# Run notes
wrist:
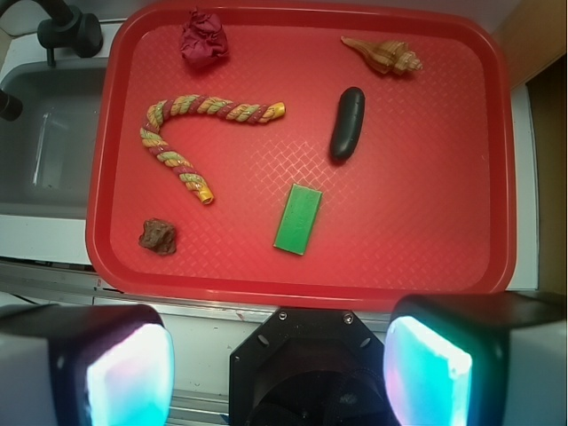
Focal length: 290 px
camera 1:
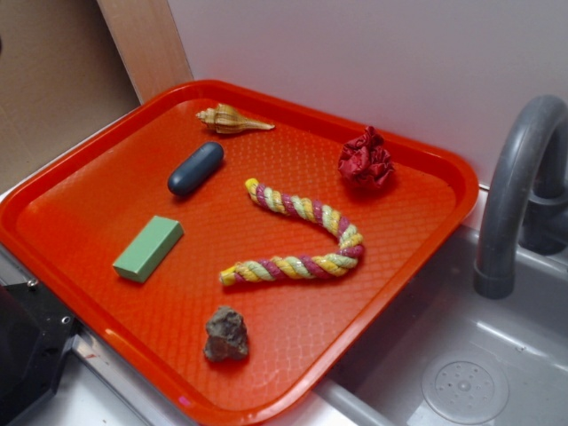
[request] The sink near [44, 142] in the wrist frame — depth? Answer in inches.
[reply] 12.9
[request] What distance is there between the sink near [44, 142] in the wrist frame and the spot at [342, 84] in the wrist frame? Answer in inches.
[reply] 13.7
